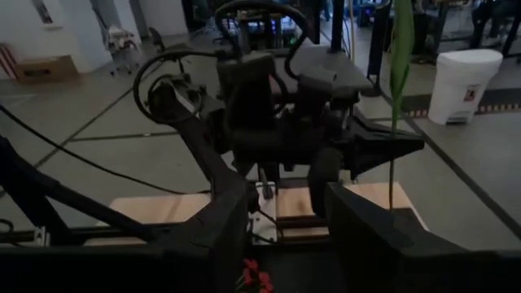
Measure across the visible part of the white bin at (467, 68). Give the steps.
Real size ≈ 65.2 cm
Opposite edges: (459, 122), (471, 49)
Size in the image = sqrt((471 - 459)^2 + (122 - 49)^2) = 74 px
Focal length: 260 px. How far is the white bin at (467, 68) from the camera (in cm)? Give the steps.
Depth = focal length * real size / size in the image = 260 * 65.2 / 74 = 229.1 cm
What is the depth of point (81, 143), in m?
2.736
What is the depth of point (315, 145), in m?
0.274
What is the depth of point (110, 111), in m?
3.371
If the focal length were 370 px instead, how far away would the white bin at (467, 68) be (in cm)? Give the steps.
Depth = focal length * real size / size in the image = 370 * 65.2 / 74 = 326.0 cm
